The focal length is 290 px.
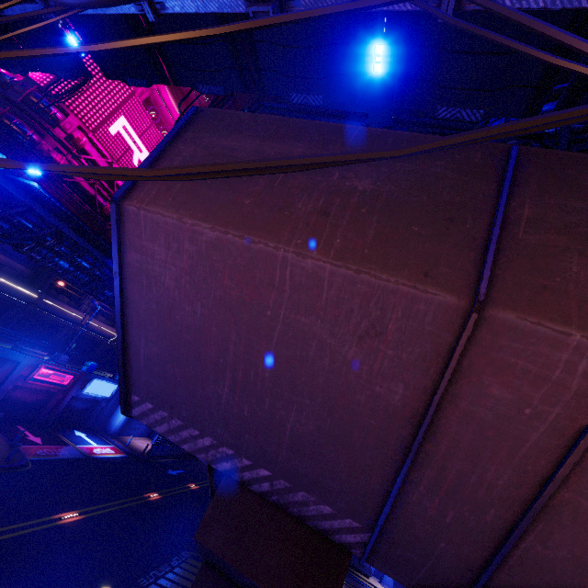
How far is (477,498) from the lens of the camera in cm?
387

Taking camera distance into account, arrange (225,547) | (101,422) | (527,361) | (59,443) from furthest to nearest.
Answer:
(101,422) > (59,443) > (225,547) > (527,361)

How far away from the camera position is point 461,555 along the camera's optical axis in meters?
4.20

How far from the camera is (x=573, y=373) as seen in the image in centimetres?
305

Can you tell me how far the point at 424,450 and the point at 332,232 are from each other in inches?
127

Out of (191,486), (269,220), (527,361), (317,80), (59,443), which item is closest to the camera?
(527,361)

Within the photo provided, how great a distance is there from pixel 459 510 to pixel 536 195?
4.32 meters

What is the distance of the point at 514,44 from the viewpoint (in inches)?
63.7

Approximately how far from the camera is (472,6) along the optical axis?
355 centimetres

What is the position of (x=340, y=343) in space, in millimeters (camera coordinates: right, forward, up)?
(644, 4082, -682)

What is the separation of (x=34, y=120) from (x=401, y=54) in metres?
27.1

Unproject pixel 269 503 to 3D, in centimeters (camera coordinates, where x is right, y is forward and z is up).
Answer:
(-46, 561, -399)

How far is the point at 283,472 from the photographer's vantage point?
17.2ft

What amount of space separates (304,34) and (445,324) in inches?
404

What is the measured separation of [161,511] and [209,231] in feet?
78.1

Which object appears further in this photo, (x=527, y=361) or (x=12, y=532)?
(x=12, y=532)

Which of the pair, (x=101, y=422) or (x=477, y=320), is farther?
(x=101, y=422)

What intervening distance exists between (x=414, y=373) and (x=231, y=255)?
3028 millimetres

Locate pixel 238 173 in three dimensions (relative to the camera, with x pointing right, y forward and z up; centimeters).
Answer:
(-28, 149, 61)

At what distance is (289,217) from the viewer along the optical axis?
431 cm

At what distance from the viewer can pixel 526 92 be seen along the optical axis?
8.01m

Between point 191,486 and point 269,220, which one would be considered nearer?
point 269,220

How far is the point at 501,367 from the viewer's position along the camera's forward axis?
332 cm
